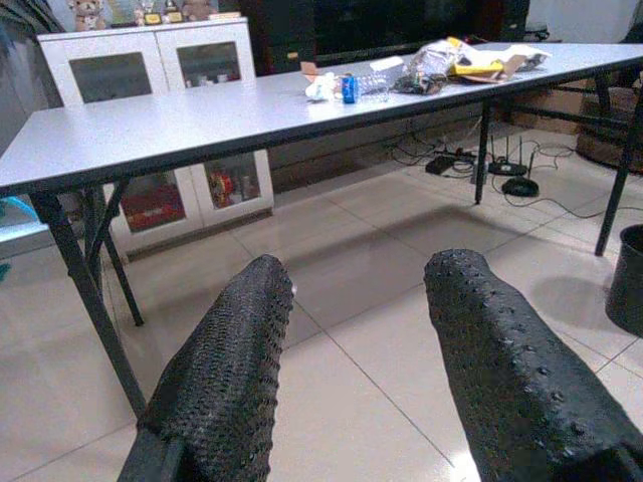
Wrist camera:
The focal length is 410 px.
(1) Ranking point [473, 296] and point [504, 81] by distance from the camera, which comes out farther? Tell me briefly.
Solution: Point [504, 81], I'd say.
(2) Check whether the distance from the camera to point [601, 98] exceeds 200 centimetres.
Solution: No.
(3) Depth check: which is nearer the camera, point [179, 357] or point [186, 204]? Tell me briefly.
Solution: Going with point [179, 357].
